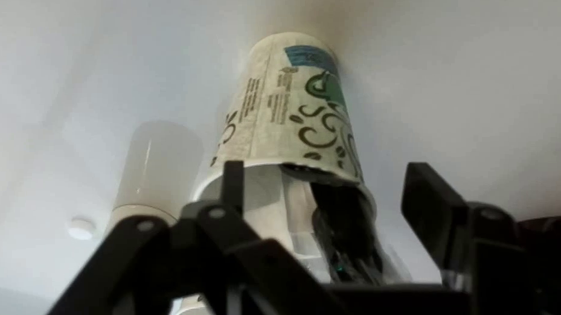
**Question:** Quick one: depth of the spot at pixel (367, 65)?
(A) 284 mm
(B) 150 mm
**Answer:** (A) 284 mm

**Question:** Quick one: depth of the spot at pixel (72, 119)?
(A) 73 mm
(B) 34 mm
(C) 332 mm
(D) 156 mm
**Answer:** (C) 332 mm

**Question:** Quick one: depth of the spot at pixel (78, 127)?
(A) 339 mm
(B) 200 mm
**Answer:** (A) 339 mm

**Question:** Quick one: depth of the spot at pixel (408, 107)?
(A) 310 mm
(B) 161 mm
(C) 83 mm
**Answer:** (A) 310 mm

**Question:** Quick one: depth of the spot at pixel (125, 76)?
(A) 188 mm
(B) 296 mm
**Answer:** (B) 296 mm

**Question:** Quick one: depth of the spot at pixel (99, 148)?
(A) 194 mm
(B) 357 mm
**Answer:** (B) 357 mm

